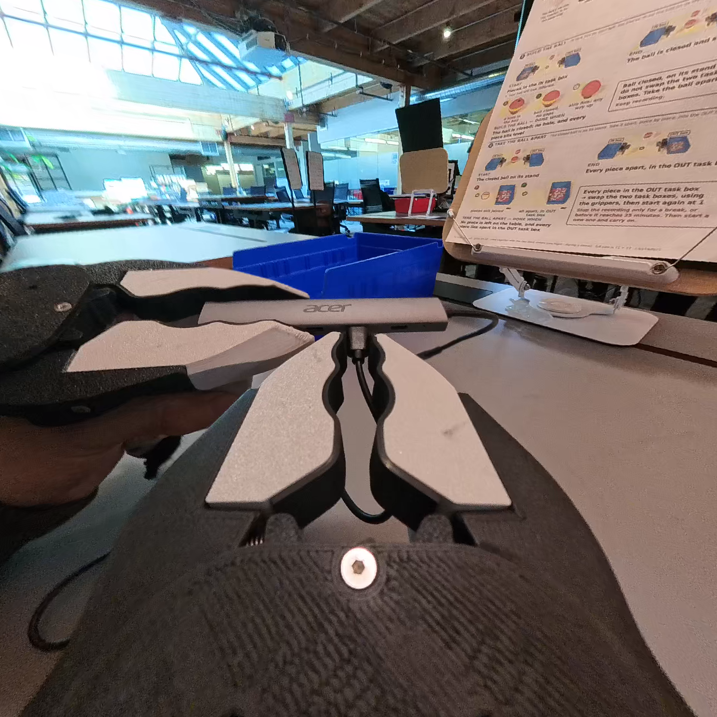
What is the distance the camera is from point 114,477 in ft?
0.712

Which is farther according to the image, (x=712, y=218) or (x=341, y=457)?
(x=712, y=218)

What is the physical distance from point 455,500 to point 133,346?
0.423ft

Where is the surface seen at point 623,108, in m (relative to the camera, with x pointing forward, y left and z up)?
(0.341, -0.300, 0.284)

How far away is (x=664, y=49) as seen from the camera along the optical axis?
32.6 cm

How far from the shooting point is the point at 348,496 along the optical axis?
0.636ft

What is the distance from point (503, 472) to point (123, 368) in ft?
0.429

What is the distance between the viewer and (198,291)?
150 millimetres

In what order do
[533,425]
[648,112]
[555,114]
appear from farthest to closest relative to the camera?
[555,114], [648,112], [533,425]

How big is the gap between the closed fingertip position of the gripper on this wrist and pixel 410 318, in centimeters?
2.9

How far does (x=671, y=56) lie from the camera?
32.1cm

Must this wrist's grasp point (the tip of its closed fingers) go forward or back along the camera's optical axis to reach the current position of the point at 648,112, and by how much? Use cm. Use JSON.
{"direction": "forward", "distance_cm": 18.2}

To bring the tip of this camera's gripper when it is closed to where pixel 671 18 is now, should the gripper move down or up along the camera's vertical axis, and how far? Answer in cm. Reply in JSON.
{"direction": "up", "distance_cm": 36.2}

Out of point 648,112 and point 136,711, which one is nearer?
point 136,711

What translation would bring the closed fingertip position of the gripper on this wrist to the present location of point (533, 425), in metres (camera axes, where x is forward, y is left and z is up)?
(0.111, -0.149, -0.065)

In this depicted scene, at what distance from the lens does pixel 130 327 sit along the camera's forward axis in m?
0.127

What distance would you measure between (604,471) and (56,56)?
300.20 inches

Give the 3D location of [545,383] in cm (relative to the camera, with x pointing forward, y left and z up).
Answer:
(31.1, -19.3, -2.6)

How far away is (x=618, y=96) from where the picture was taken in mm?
345

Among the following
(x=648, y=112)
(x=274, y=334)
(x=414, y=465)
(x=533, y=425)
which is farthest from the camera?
(x=648, y=112)

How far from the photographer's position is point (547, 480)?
2.71 inches

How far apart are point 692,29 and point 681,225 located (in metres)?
0.213

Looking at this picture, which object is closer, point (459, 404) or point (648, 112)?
point (459, 404)

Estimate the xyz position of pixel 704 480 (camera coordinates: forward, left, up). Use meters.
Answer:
(0.206, -0.236, -0.083)

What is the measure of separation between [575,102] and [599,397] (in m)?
0.365

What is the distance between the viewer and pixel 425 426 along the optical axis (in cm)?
8.2

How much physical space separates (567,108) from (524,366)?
332mm
